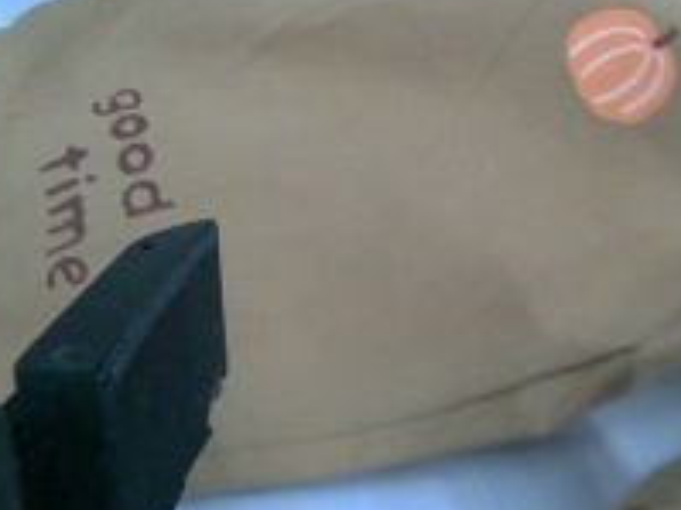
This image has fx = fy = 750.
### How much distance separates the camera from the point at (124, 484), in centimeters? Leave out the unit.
7.1

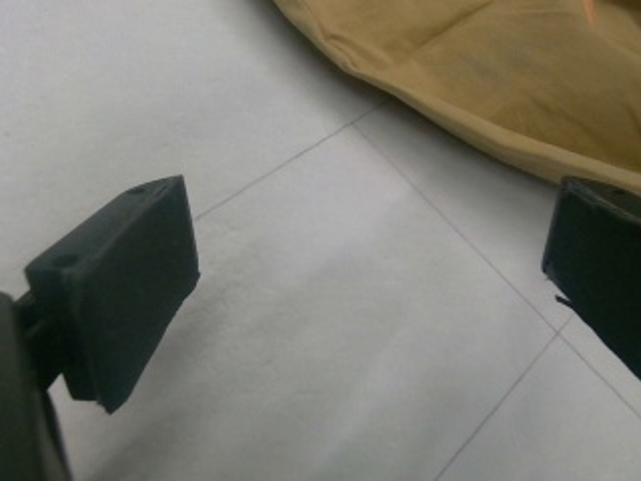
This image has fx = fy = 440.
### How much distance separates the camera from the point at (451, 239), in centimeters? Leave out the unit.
13.2

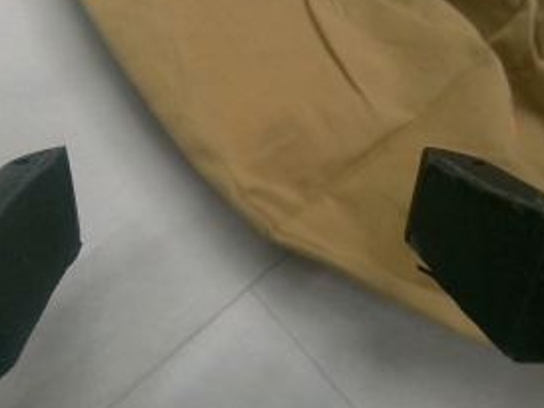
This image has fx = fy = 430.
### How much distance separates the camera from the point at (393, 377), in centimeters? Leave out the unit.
13.2

